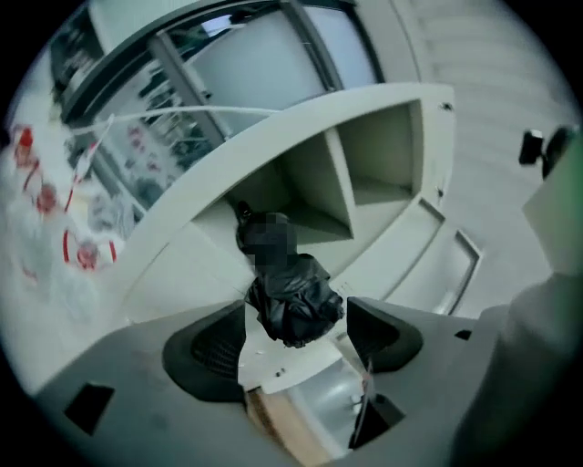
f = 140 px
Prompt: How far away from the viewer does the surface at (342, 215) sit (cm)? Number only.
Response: 29.7

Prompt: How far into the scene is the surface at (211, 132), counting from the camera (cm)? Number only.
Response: 52.5

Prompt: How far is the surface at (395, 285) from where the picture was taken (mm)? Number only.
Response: 229

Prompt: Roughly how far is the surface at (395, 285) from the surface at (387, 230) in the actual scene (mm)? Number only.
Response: 121

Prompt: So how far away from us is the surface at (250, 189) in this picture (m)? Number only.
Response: 0.484

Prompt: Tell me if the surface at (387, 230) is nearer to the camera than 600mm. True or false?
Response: true

